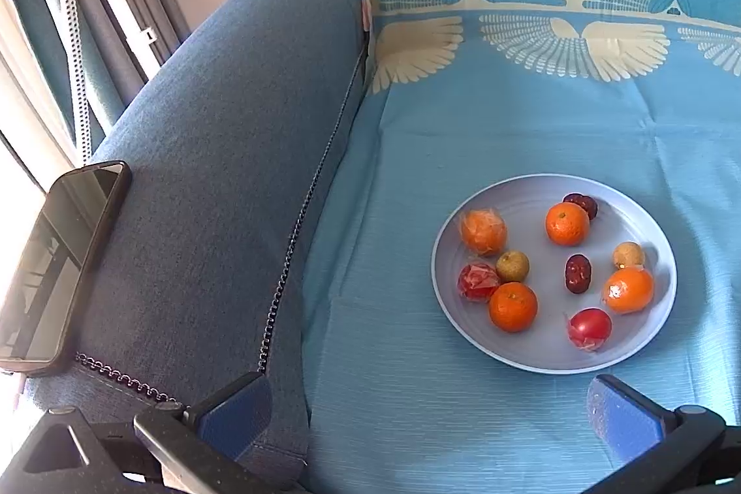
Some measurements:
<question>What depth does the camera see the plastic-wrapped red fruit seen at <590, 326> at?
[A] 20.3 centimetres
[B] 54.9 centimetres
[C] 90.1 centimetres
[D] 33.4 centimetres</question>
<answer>D</answer>
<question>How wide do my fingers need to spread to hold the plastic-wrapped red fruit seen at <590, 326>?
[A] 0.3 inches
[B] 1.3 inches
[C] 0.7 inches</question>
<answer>B</answer>
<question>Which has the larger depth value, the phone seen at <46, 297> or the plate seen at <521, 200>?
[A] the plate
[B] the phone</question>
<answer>A</answer>
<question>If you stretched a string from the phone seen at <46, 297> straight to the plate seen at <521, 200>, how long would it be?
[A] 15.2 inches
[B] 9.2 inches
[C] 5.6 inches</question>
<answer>A</answer>
